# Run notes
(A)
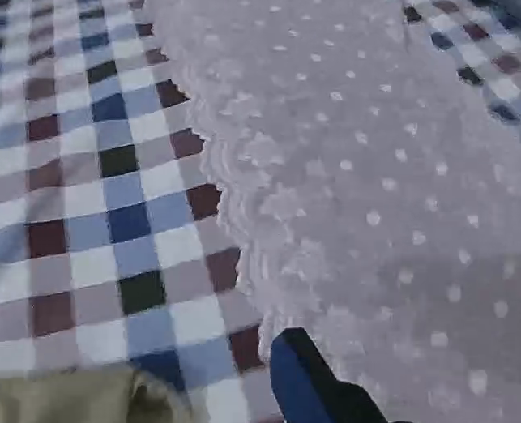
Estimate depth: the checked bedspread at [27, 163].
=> 0.30 metres.
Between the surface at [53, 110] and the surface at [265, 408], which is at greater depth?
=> The surface at [53, 110].
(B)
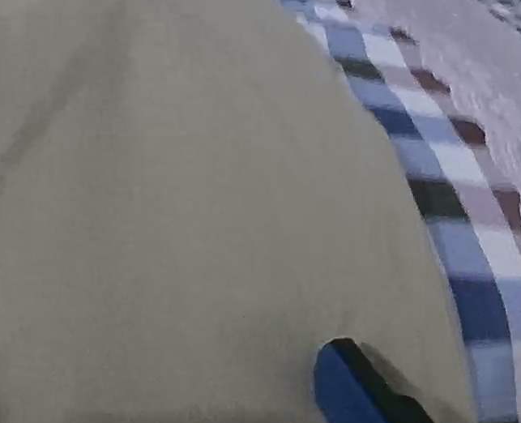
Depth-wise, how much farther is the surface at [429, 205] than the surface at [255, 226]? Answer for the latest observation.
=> 0.04 metres.
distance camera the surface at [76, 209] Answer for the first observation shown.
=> 0.28 metres.
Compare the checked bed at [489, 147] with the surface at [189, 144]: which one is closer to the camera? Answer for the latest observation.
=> The surface at [189, 144].
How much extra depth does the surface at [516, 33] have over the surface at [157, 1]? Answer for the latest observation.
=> 0.27 metres.
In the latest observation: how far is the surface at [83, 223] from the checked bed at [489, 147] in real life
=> 0.19 metres.
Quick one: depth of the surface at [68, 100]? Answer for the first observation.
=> 0.34 metres.
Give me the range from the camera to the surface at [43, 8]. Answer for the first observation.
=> 0.44 metres.
